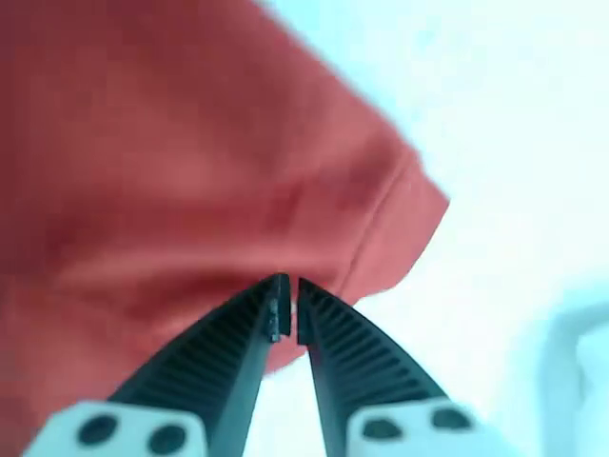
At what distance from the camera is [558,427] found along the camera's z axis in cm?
20.5

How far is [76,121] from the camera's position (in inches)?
5.95

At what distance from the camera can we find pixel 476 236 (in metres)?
0.17

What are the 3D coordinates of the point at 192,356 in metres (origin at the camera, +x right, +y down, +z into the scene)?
(-0.027, 0.028, 0.096)

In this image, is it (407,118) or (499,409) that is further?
(499,409)

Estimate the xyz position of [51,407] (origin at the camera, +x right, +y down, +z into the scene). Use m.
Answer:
(-0.122, 0.083, 0.199)

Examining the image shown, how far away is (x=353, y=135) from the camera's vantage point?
0.15 metres

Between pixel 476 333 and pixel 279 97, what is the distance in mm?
128

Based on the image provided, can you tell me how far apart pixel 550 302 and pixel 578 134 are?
6.9 centimetres

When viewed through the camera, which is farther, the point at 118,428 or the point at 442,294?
the point at 442,294

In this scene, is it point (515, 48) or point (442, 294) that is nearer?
point (515, 48)

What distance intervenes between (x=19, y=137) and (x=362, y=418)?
0.501ft

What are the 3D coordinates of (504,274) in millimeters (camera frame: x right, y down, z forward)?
(77, 19, 175)

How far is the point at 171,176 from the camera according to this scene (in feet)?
0.52

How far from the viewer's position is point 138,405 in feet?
0.27

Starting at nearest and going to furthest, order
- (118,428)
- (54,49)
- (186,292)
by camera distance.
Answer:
(118,428)
(54,49)
(186,292)

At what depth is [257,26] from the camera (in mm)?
141

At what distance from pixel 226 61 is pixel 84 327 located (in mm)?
123

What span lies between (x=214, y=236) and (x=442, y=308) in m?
0.10

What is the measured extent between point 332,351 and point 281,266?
0.07 meters

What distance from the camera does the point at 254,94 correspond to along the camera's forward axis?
14.8 cm

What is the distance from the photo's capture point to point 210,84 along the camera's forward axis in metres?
0.15

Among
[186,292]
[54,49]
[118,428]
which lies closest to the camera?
[118,428]
